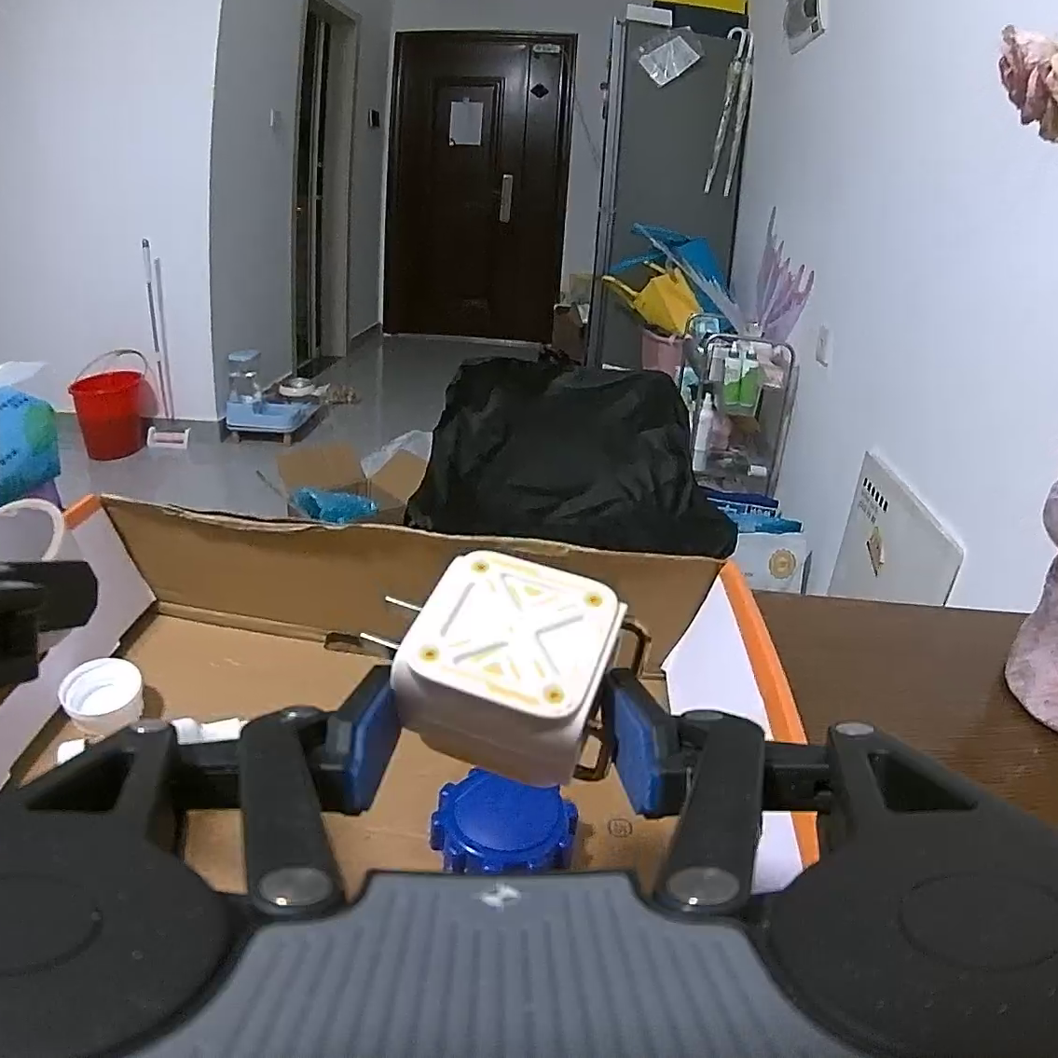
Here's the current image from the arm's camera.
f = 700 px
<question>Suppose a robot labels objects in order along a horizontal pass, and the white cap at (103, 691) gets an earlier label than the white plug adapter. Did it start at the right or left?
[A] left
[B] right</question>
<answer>[A] left</answer>
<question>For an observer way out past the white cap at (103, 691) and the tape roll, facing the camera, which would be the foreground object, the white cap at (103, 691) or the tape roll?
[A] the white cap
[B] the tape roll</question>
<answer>[A] the white cap</answer>
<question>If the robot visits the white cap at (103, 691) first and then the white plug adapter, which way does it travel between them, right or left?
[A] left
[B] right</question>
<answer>[B] right</answer>
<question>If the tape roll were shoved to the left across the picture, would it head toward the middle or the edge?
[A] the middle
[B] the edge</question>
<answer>[B] the edge</answer>
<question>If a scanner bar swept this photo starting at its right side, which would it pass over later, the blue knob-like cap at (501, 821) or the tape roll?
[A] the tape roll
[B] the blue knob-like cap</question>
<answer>[A] the tape roll</answer>
